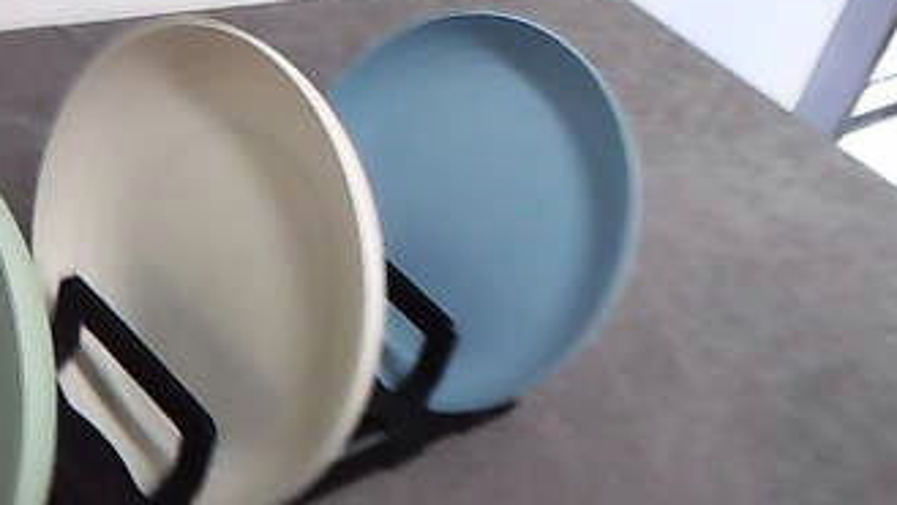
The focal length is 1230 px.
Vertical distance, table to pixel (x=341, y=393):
123 mm
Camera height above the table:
439 mm
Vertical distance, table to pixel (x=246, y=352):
92 mm
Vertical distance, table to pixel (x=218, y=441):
59 mm
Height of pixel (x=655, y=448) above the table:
0 mm
